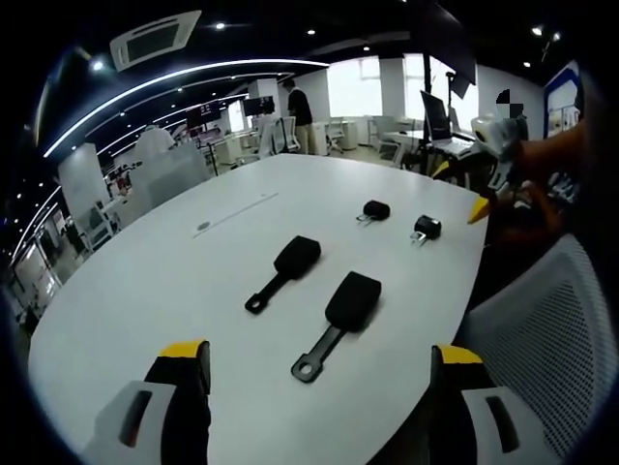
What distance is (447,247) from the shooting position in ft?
1.114

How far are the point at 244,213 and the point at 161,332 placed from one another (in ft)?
1.203

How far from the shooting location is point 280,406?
0.169 m

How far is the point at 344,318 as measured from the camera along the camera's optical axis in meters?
0.230

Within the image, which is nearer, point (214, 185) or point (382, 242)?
point (382, 242)

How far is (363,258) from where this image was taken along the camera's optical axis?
34.3 centimetres

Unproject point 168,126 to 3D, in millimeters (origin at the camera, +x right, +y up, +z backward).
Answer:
(-4684, 3774, -4329)

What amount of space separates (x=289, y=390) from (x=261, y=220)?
38.3 centimetres

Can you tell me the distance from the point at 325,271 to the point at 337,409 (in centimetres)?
20.9

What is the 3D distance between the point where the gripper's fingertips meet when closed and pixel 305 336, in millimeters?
137

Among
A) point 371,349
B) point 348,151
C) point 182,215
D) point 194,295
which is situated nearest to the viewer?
point 371,349

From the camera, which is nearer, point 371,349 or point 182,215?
point 371,349

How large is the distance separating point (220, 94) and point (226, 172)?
21.856ft

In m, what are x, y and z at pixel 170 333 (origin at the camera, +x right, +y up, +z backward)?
(-0.234, -0.138, -0.243)

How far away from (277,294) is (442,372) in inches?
10.31

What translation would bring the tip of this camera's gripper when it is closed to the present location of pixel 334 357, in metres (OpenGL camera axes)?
(0.016, -0.071, -0.098)

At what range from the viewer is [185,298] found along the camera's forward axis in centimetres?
30.0

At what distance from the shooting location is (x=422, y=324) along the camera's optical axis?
0.757 ft

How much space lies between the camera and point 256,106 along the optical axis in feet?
8.800

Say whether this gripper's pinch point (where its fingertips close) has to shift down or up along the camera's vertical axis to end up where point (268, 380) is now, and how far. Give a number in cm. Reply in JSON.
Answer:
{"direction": "down", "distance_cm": 9.5}

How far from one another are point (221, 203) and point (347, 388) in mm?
613

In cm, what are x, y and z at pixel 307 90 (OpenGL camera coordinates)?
(-30.8, 446.4, -463.2)

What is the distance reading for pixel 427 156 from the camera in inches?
31.33

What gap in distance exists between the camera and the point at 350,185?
0.599 metres

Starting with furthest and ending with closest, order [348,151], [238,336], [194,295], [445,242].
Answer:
[348,151]
[445,242]
[194,295]
[238,336]

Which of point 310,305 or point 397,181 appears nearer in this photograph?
point 310,305

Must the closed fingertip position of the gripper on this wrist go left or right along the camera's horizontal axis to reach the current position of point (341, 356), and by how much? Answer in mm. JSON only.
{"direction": "right", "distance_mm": 25}
